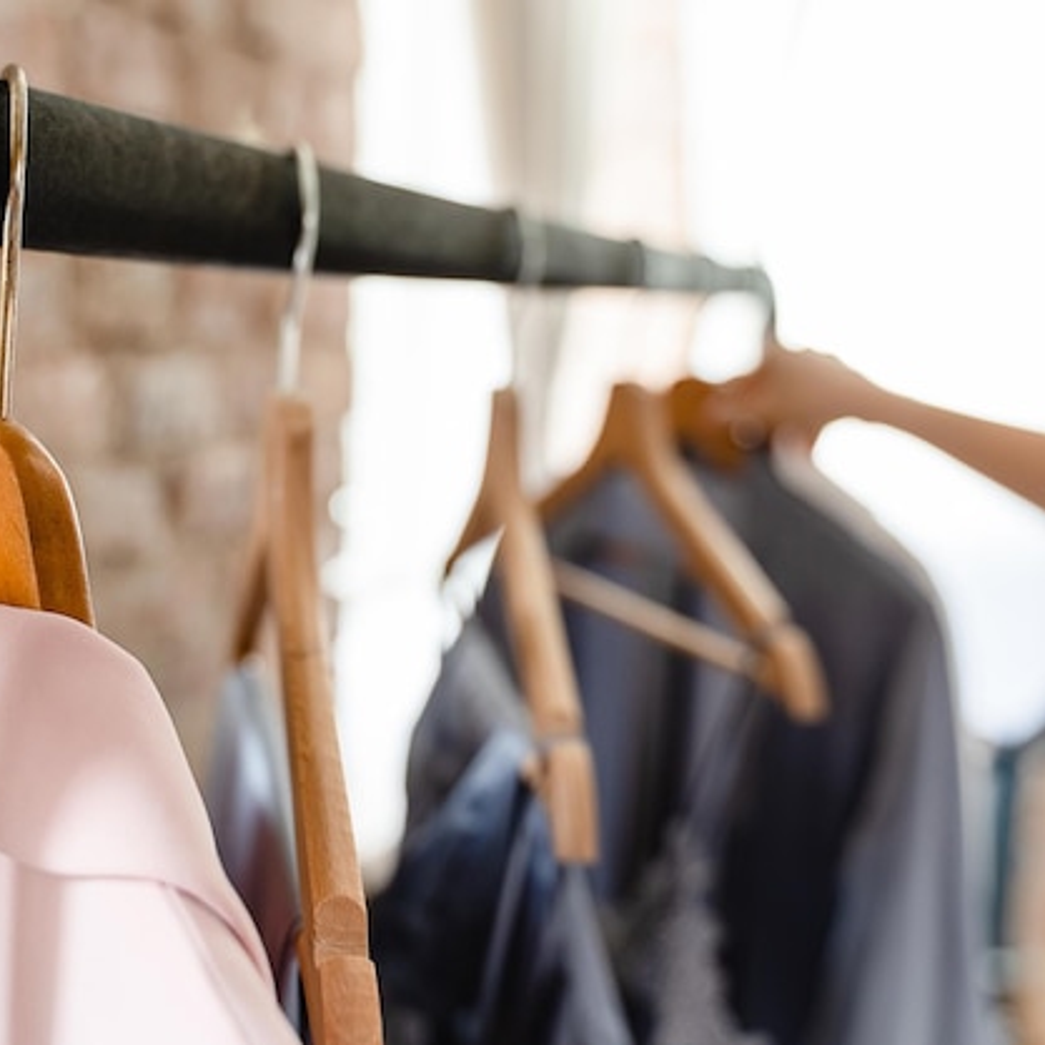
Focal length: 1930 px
Sanity check: how long is the metal hanger hook at x=11, y=239 really? Give it in cm.
7.7 cm.
